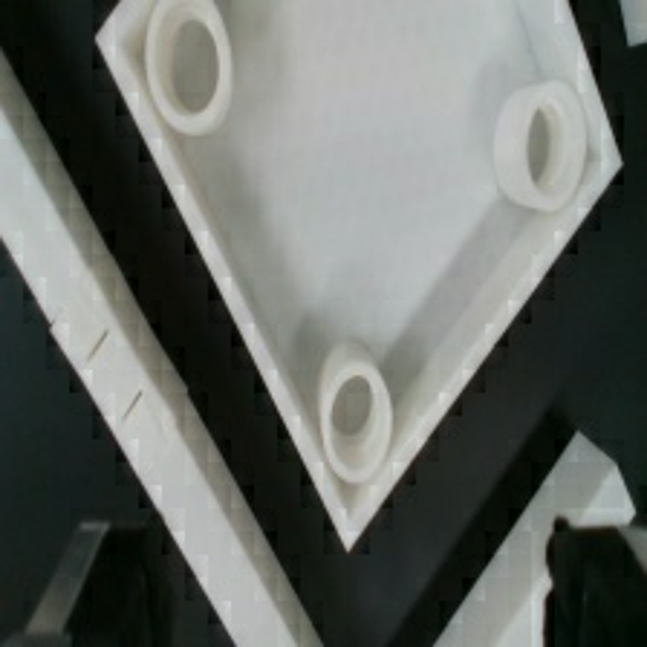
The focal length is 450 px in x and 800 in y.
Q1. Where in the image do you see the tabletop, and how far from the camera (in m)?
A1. [348, 203], 0.224 meters

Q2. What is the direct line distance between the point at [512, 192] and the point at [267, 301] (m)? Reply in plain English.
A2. roughly 0.123 meters

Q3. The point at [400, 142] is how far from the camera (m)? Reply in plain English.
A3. Roughly 0.224 meters from the viewpoint.

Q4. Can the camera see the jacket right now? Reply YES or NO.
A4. NO

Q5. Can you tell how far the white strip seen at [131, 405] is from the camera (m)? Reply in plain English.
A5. Its depth is about 0.201 meters.

